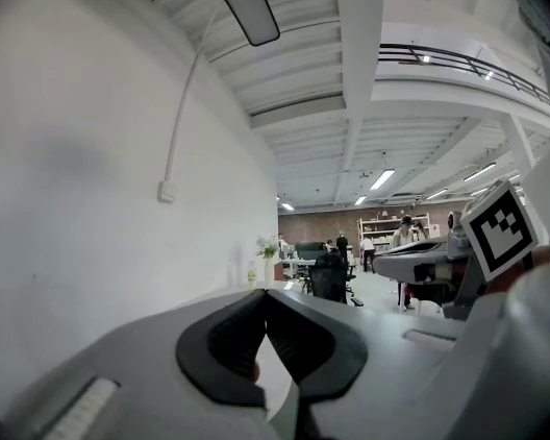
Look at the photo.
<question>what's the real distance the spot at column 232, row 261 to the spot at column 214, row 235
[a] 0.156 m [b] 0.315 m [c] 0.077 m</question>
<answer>[b]</answer>
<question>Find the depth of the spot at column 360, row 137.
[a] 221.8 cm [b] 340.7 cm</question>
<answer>[a]</answer>
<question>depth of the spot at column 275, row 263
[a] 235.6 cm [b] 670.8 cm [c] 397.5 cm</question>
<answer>[a]</answer>
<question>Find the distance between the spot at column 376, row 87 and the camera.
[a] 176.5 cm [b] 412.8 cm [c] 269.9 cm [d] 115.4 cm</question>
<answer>[d]</answer>
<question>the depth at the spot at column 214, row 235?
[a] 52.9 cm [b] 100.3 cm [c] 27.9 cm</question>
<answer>[b]</answer>
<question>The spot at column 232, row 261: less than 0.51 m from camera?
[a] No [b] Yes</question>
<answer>[a]</answer>
